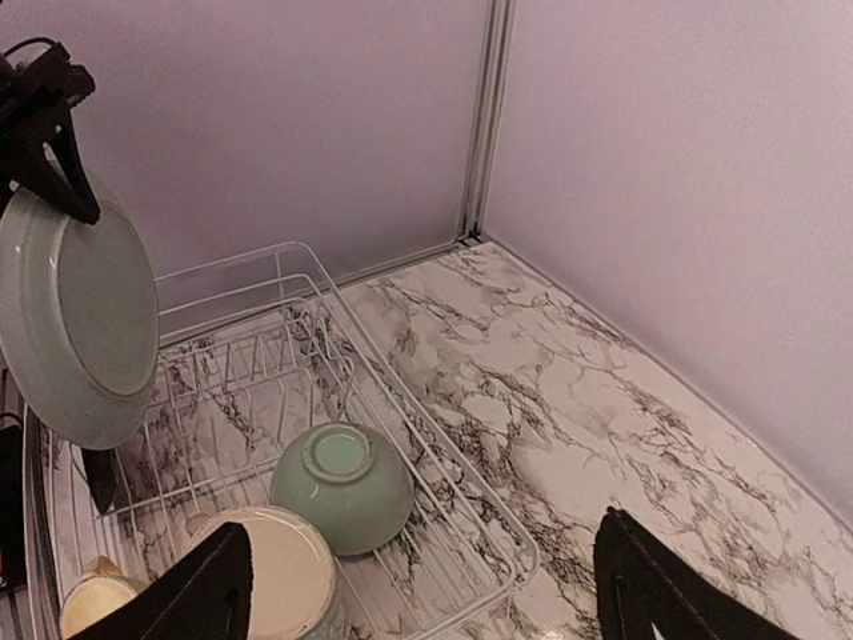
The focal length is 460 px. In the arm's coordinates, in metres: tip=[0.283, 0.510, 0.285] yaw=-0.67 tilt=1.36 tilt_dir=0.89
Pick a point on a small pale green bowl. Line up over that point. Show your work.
Small pale green bowl: at (339, 476)
Where the gripper would land: below the image
Offset right in the image: about -0.040 m
Offset up in the image: about 0.133 m
Image right, in the arm's axes = (cos(yaw), sin(yaw)) = (cos(-0.67), sin(-0.67)) = (0.784, -0.621)
Image up, in the arm's axes = (-sin(yaw), cos(yaw)) = (0.621, 0.784)
Move = offset right * image right + offset up * image up = -0.040 * (0.784, -0.621) + 0.133 * (0.621, 0.784) = (0.051, 0.129) m
New position = tip + move = (0.283, 0.510) + (0.051, 0.129) = (0.334, 0.639) m
Length of the move = sqrt(0.051^2 + 0.129^2) = 0.139 m
Already lined up (within 0.02 m)? 0.139 >= 0.02, so no
